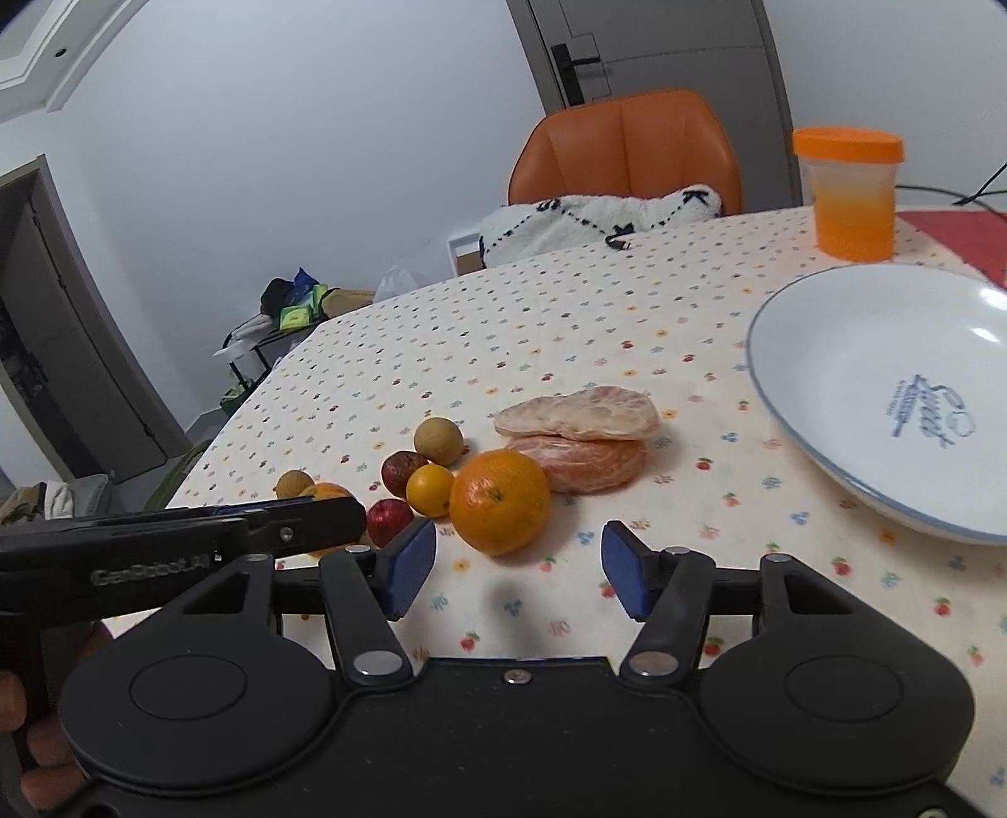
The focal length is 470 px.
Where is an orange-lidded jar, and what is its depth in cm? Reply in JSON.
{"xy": [851, 166], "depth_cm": 24.9}
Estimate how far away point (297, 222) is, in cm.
164.1
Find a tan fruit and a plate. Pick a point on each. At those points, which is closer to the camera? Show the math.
Tan fruit: at (438, 441), depth ≈ 23.9 cm
Plate: at (879, 365), depth ≈ 19.2 cm
Comparison: 19.2 < 23.9
Closer: plate
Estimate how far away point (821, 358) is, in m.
0.204
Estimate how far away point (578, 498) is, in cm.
20.3
